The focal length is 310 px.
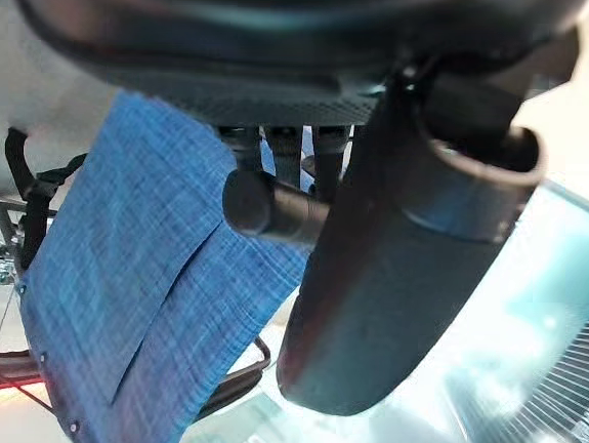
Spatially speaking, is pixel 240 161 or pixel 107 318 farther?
pixel 107 318

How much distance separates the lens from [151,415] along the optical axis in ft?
1.072

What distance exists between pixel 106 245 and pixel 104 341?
12.4 cm

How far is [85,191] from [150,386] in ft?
1.019

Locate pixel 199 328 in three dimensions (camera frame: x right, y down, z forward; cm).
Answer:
(-9.5, 10.8, 31.7)

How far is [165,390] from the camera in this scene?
1.053ft

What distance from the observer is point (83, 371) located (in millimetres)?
433

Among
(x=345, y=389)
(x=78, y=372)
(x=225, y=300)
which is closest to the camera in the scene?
(x=345, y=389)

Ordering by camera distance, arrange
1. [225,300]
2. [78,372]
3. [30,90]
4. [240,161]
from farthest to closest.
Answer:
1. [30,90]
2. [78,372]
3. [225,300]
4. [240,161]

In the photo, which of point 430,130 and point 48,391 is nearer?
point 430,130

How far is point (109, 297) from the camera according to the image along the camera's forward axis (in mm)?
417

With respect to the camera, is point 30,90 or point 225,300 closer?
point 225,300

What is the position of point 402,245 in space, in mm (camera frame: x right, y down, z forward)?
(17, 4, 48)

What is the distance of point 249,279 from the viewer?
11.80 inches

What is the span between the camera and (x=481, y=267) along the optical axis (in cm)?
4.9

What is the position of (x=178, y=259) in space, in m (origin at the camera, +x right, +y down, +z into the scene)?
(-0.128, 0.043, 0.355)

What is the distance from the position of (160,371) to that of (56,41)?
13.94 inches

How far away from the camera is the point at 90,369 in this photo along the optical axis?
42.3 centimetres

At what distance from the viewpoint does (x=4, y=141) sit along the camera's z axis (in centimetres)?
67.5

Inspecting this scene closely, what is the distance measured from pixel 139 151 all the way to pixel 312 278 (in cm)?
43.0

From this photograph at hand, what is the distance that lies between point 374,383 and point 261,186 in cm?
8.9

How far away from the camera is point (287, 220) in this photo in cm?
13.6

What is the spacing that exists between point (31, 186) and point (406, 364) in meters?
0.839
